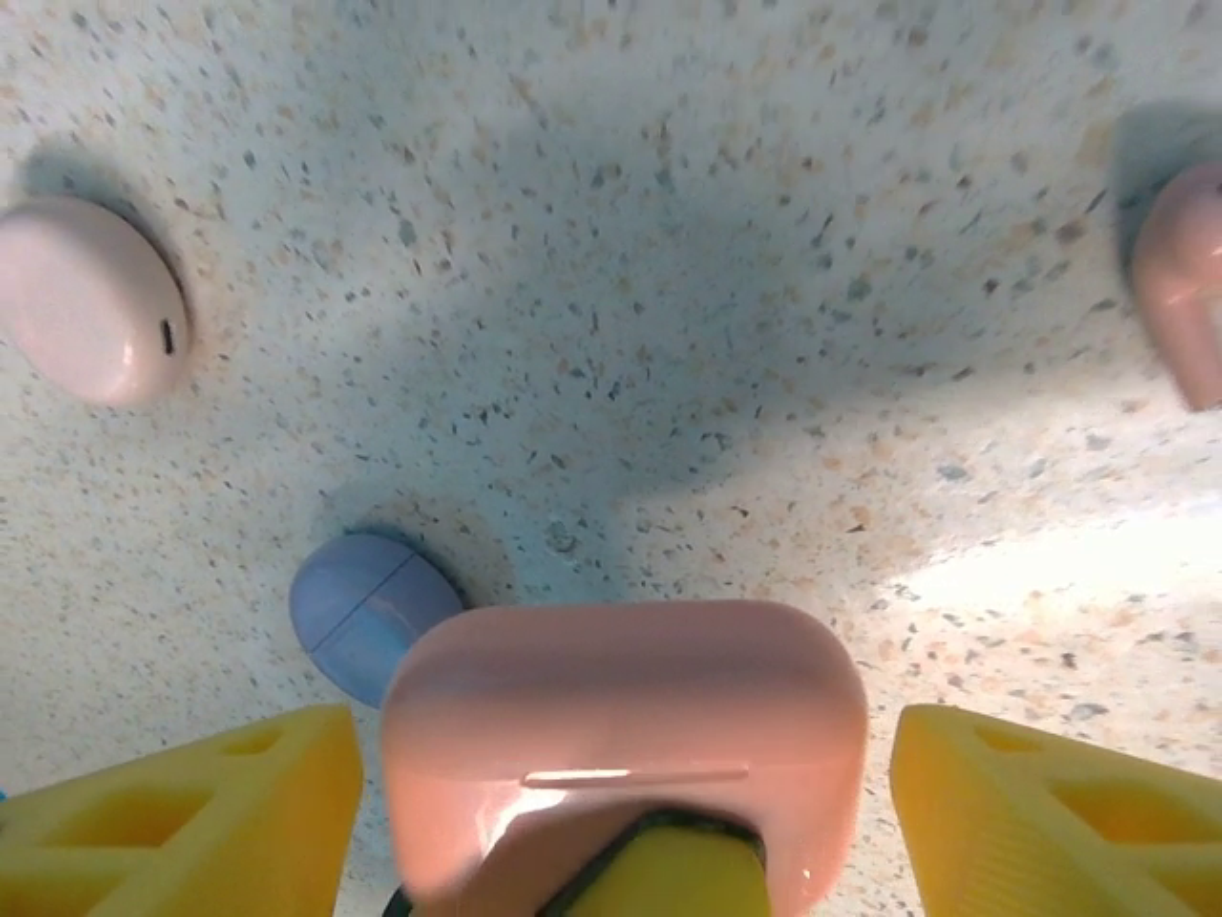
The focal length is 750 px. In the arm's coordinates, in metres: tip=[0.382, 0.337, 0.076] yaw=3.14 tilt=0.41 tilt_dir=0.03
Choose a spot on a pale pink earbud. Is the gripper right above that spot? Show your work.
Pale pink earbud: pixel (1177, 258)
Spot straight below the gripper: (624, 744)
Gap right in the image ≈ 0.053 m
Gap up in the image ≈ 0.053 m
Image right, in the arm's axes = (cos(yaw), sin(yaw)) = (cos(3.14), sin(3.14)) = (-1.000, 0.002)
Image up, in the arm's axes = (-sin(yaw), cos(yaw)) = (-0.002, -1.000)
Move = gap right · image right + gap up · image up = 0.053 · (-1.000, 0.002) + 0.053 · (-0.002, -1.000) = (-0.053, -0.053) m
Target = tip + move = (0.382, 0.337) + (-0.053, -0.053) = (0.329, 0.284) m
Distance to move = √((-0.053)² + (-0.053)²) = 0.075 m
Lined up (within 0.02 m)? 0.075 ≥ 0.02, so no
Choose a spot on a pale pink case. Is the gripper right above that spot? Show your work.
Pale pink case: pixel (541, 726)
Spot straight below the gripper: (624, 744)
Gap right in the image ≈ -0.006 m
Gap up in the image ≈ 0.010 m
Image right, in the arm's axes = (cos(yaw), sin(yaw)) = (cos(3.14), sin(3.14)) = (-1.000, 0.002)
Image up, in the arm's axes = (-sin(yaw), cos(yaw)) = (-0.002, -1.000)
Move = gap right · image right + gap up · image up = -0.006 · (-1.000, 0.002) + 0.010 · (-0.002, -1.000) = (0.006, -0.010) m
Target = tip + move = (0.382, 0.337) + (0.006, -0.010) = (0.388, 0.327) m
Distance to move = √(0.006² + (-0.010)²) = 0.012 m
Lined up (within 0.02 m)? 0.012 < 0.02, so yes
